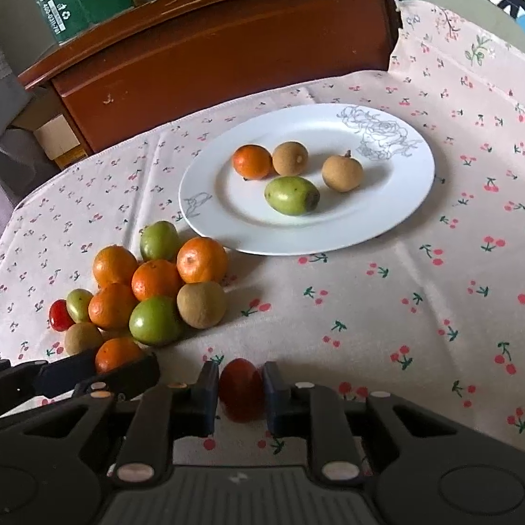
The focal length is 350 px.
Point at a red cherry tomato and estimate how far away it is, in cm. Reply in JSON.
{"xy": [58, 319], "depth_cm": 23.9}
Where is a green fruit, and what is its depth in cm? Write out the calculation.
Pixel: (292, 196)
Endpoints: (264, 195), (320, 195)
Apparent size = 320 − 264 = 56 px
Physical size ≈ 3.7 cm
Depth = focal length × physical size / apparent size = 350 × 3.7 / 56 = 23.1 cm
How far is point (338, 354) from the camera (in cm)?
16.8
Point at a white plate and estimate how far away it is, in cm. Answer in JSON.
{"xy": [225, 206], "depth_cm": 26.1}
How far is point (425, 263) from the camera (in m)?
0.18
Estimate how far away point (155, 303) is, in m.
0.20
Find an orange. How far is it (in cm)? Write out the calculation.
Pixel: (201, 259)
Endpoints: (176, 260), (227, 260)
Apparent size = 227 − 176 = 51 px
Physical size ≈ 3.2 cm
Depth = focal length × physical size / apparent size = 350 × 3.2 / 51 = 22.0 cm
